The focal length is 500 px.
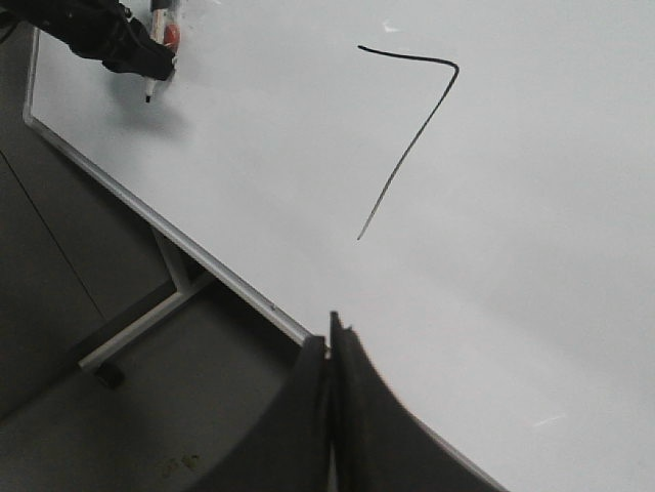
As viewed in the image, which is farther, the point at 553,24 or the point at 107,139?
the point at 107,139

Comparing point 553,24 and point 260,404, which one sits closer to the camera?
point 553,24

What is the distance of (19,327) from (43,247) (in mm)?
206

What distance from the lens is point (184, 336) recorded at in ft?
4.408

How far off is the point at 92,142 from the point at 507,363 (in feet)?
1.955

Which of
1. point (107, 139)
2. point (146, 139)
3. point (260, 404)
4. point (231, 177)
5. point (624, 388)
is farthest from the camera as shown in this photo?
point (260, 404)

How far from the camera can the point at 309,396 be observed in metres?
0.085

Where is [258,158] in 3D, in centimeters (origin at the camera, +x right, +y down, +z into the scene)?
(-6.6, -7.5, 50.2)

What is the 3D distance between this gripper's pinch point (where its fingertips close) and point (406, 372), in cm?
32.3

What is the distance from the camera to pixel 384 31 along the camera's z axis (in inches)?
15.82

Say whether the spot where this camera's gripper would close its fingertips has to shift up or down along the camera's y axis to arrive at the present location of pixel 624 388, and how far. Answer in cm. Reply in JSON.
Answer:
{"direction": "down", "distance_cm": 6.6}

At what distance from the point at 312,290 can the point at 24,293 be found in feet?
2.643

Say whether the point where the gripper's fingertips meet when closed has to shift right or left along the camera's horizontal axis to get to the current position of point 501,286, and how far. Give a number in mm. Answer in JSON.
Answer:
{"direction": "right", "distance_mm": 125}

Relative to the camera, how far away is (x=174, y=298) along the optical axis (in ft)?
4.309

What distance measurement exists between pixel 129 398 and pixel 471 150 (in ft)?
3.734

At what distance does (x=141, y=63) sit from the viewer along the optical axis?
520 millimetres

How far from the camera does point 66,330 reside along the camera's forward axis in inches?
45.53

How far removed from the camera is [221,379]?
1253 millimetres

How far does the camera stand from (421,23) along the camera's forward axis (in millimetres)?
382

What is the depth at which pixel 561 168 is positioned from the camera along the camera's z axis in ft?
1.091

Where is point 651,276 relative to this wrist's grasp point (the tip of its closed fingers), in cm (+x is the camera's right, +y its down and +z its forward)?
(19.5, -0.7, 19.2)

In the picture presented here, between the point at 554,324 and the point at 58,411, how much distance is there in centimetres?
122.9

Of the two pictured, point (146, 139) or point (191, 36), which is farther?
point (146, 139)

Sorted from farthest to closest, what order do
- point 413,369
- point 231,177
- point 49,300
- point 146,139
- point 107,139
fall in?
point 49,300 → point 107,139 → point 146,139 → point 231,177 → point 413,369

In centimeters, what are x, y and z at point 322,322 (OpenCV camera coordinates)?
(-0.1, 8.2, 47.1)

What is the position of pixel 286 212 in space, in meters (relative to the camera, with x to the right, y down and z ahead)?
(-0.037, -0.021, 0.486)

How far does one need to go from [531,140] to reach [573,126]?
0.087ft
